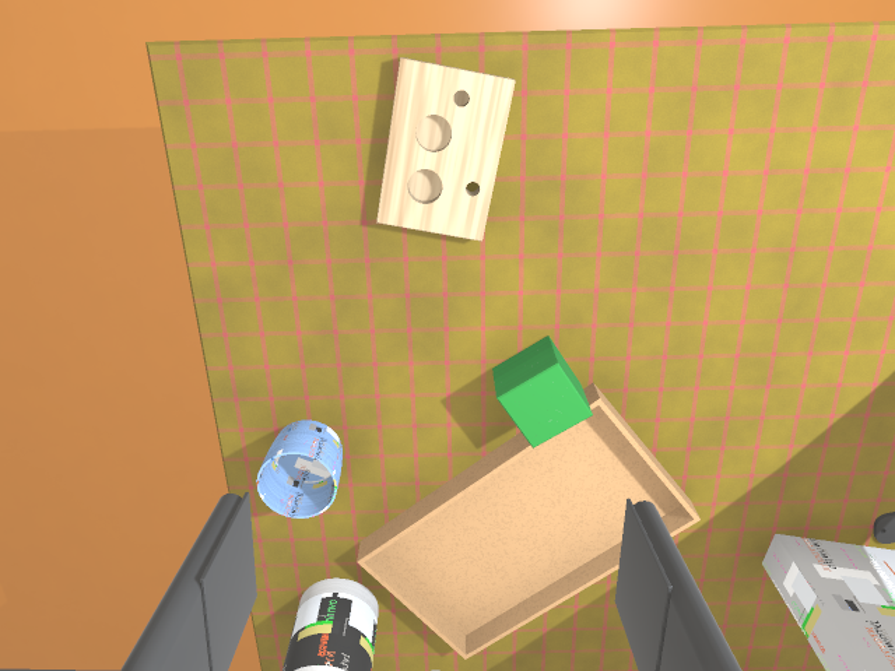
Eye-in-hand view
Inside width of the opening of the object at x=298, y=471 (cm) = 5
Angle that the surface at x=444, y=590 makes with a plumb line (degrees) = 90
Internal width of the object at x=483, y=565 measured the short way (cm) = 12
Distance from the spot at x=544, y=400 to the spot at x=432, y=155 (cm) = 16
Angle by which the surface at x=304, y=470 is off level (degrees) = 0
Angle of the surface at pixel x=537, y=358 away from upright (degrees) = 0
